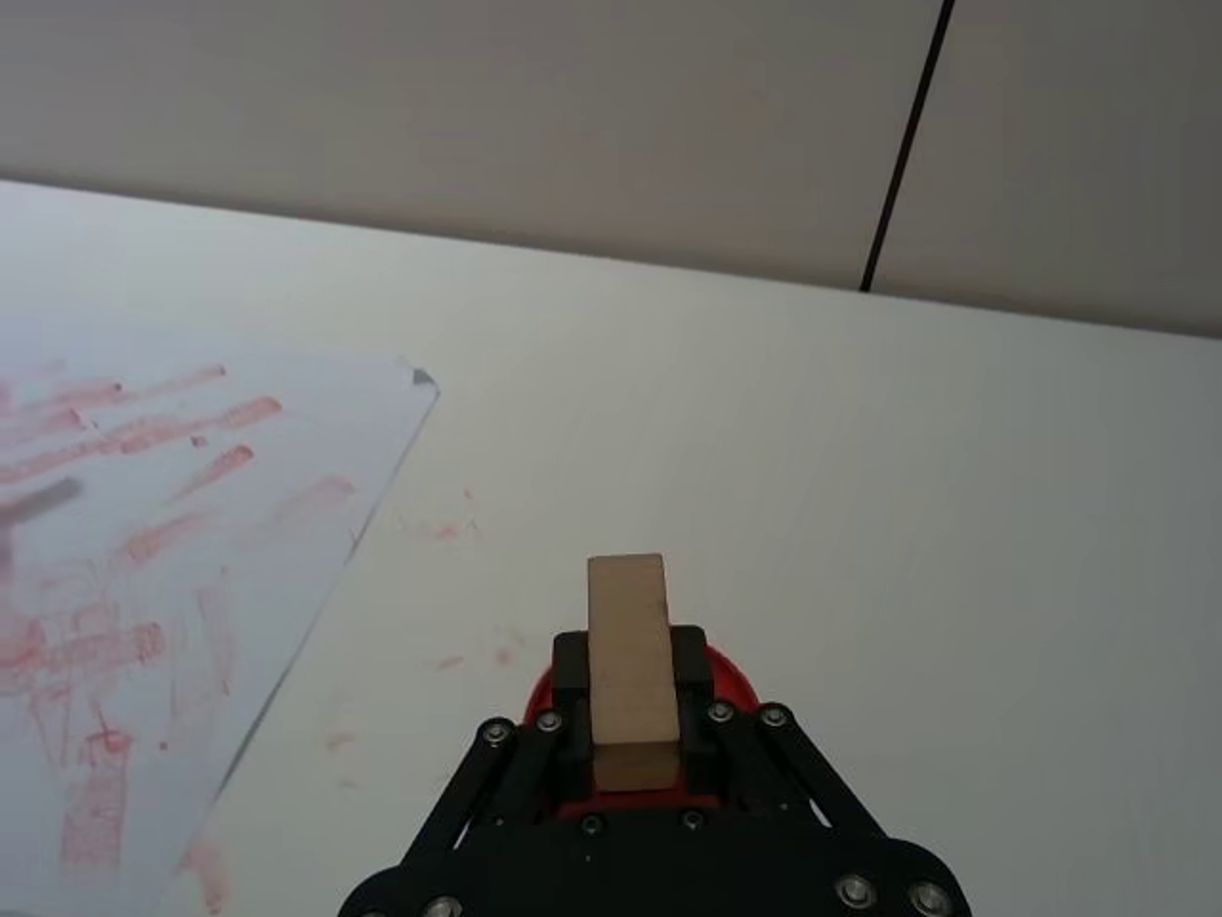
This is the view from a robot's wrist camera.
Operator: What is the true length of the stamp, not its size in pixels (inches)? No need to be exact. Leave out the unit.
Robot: 2
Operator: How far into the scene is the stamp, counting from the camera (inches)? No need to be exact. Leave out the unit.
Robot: 6
